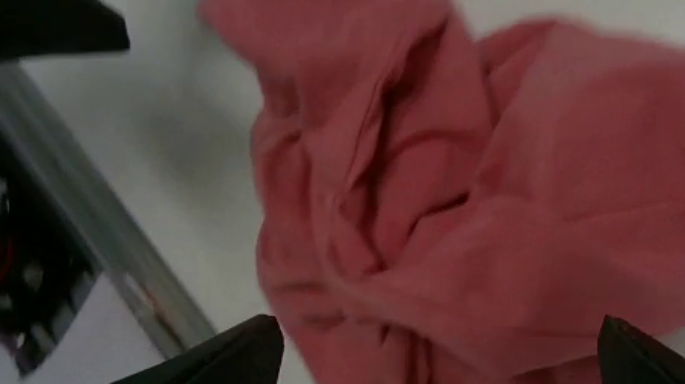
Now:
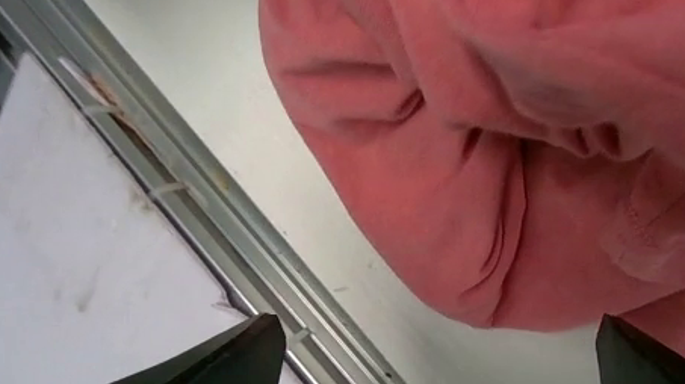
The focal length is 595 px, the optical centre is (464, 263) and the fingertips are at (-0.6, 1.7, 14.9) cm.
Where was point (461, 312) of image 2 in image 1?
out of view
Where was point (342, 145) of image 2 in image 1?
[309, 333]
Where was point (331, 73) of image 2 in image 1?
[297, 291]
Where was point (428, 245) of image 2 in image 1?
out of view
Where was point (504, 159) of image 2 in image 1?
[408, 344]
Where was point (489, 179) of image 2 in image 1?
[397, 357]
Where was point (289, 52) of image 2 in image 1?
[273, 280]
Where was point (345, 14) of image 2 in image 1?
[301, 261]
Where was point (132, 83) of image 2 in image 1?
[173, 293]
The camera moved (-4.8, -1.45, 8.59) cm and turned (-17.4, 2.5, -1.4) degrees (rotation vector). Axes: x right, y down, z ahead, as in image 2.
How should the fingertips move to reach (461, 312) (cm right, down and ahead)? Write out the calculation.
Same point in image 1: out of view, so can't triangulate
Depth ≈ 21.0 cm
Right of the camera = (x - centre x) × depth / focal length = (461 - 464) × 21.0 / 595 = -0.1 cm
Down from the camera = (y - centre y) × depth / focal length = (312 - 263) × 21.0 / 595 = 1.7 cm
Offset = (right, down, depth) - fingertips = (-0.1, 1.7, 21.0) - (-0.6, 1.7, 14.9) = (0.5, 0.0, 6.1) cm
Between the fingers? no
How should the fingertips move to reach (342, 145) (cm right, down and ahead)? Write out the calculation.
Same point in image 1: (309, 333)
Lens distortion: small
With the camera's turn undone = (309, 333) rotated by (17.4, -2.5, 1.4) degrees = (279, 146)
Parallax in x = 279 - 342 = -63 px
Pixels from centre = 279 - 464 = -185 px
Depth = (focal length × move right - pixels from centre × move ahead) / parallax = (595 × (-4.8) - (-185) × 8.59) / (-63) = (-2856 - (-1589.15)) / (-63) = -1266.85 / (-63) = 20.1 cm
Right of the camera = (x - centre x) × depth / focal length = (342 - 464) × 20.1 / 595 = -4.1 cm
Down from the camera = (y - centre y) × depth / focal length = (145 - 263) × 20.1 / 595 = -4.0 cm
Offset = (right, down, depth) - fingertips = (-4.1, -4.0, 20.1) - (-0.6, 1.7, 14.9) = (-3.5, -5.7, 5.2) cm
Between the fingers? no
